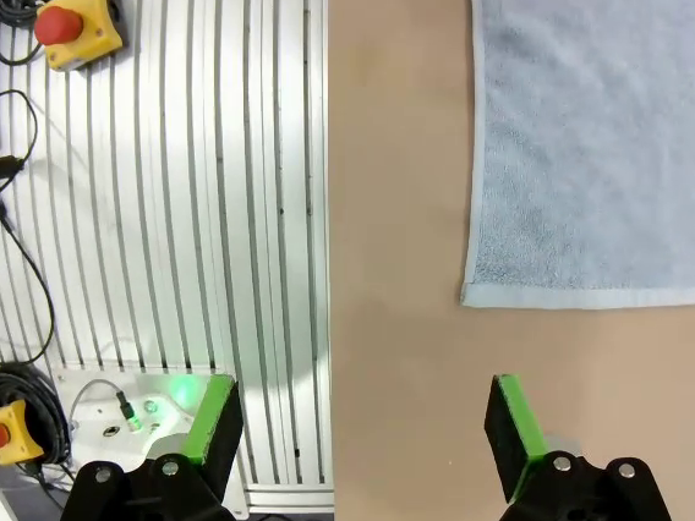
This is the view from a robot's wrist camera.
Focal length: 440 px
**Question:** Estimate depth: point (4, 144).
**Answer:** 407 millimeters.

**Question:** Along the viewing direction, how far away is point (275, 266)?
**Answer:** 454 millimeters from the camera.

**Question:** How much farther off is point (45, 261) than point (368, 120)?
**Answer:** Looks like 151 millimeters.

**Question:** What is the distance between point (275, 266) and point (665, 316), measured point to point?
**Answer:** Around 395 millimeters.

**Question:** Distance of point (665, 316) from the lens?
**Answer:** 345 millimeters from the camera.

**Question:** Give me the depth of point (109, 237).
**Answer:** 441 millimeters, roughly.

